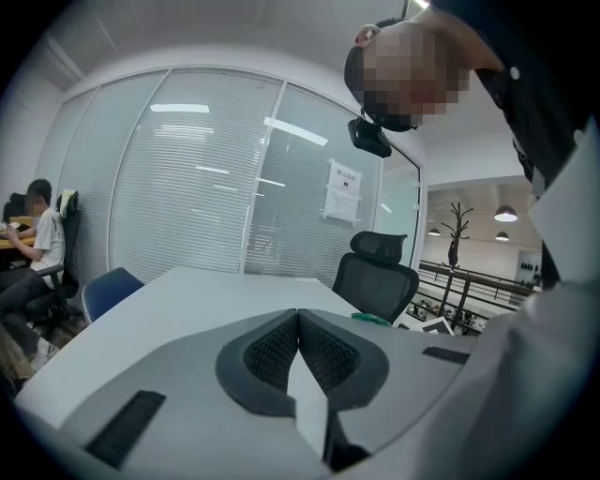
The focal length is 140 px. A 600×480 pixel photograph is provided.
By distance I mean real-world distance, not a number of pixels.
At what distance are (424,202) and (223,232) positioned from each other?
2343 millimetres

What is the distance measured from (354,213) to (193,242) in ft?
4.030

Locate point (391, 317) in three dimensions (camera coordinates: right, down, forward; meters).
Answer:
(0.399, 0.328, 0.498)

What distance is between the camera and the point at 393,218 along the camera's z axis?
139.2 cm

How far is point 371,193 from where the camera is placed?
3.920 feet

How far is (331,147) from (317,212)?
56.0 cm

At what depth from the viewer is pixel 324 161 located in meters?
1.008

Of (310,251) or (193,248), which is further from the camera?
(310,251)

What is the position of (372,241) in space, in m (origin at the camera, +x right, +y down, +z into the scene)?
(0.415, 0.003, 0.733)

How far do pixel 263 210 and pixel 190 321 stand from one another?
0.734 meters

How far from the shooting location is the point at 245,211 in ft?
2.857

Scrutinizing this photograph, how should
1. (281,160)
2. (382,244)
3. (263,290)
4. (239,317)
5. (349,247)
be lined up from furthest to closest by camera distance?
1. (349,247)
2. (281,160)
3. (263,290)
4. (382,244)
5. (239,317)

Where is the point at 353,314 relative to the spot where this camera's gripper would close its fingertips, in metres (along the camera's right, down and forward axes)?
(0.196, 0.216, 0.353)

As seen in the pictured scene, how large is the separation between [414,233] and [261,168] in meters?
1.985

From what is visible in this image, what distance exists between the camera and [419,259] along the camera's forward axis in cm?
156.3

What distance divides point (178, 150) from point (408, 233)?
94.63 inches

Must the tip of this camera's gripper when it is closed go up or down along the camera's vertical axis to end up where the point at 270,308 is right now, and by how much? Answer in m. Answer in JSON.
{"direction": "down", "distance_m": 0.232}

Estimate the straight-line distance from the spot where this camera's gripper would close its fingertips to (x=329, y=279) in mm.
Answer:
1102

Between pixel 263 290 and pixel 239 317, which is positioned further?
pixel 263 290

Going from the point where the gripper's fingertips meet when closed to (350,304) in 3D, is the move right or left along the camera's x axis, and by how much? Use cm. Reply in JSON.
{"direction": "right", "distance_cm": 29.6}

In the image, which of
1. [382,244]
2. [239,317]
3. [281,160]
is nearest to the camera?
[239,317]

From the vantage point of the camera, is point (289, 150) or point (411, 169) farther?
point (411, 169)

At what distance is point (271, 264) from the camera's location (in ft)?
3.194

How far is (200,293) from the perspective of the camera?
534 millimetres

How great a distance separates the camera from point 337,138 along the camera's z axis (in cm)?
102.0

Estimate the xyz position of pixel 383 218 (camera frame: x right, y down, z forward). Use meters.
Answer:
(0.891, -0.228, 1.328)

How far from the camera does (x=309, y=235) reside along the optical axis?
104.0 cm
